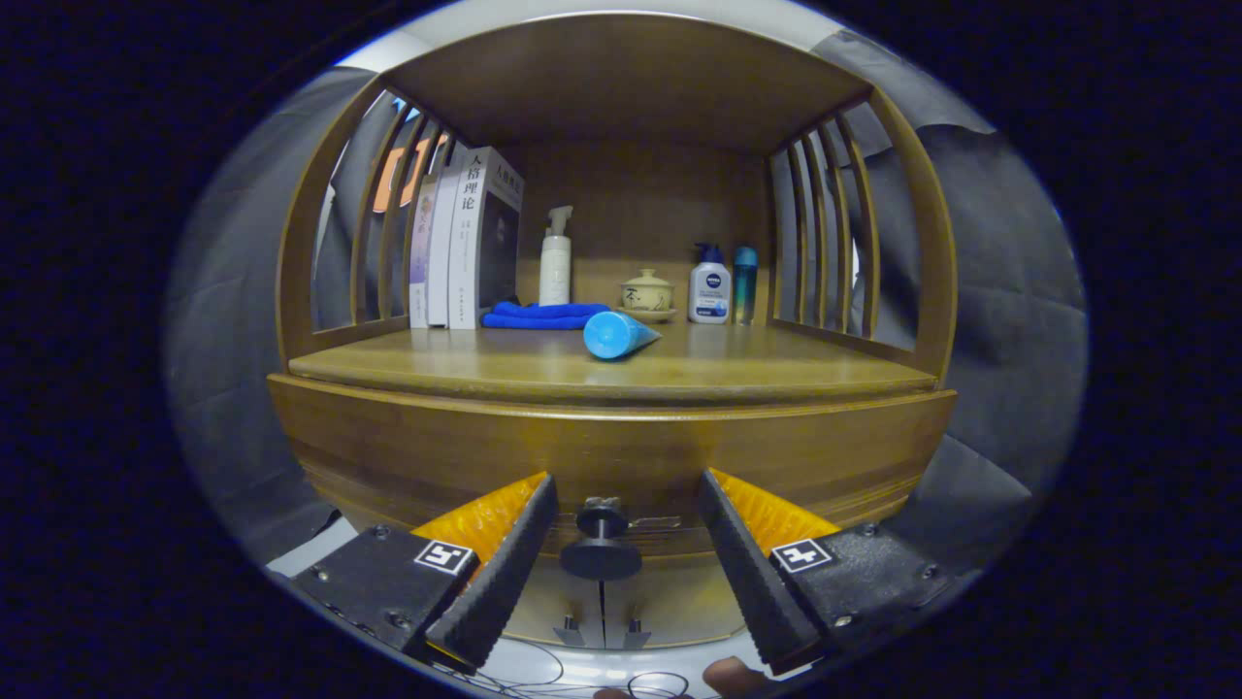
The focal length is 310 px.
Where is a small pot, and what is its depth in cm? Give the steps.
Position in the image: (644, 292)
Opposite edges: (622, 289), (671, 289)
Size in pixels = 671 - 622 = 49 px
Physical size: about 6.7 cm
Distance = focal length * physical size / size in pixels = 310 * 6.7 / 49 = 42.4 cm
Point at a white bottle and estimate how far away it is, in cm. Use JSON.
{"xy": [554, 260], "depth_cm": 40.5}
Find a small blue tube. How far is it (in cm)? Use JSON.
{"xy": [614, 333], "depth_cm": 18.7}
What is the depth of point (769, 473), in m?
0.141
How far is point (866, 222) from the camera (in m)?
0.238
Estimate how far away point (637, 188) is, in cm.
43.3
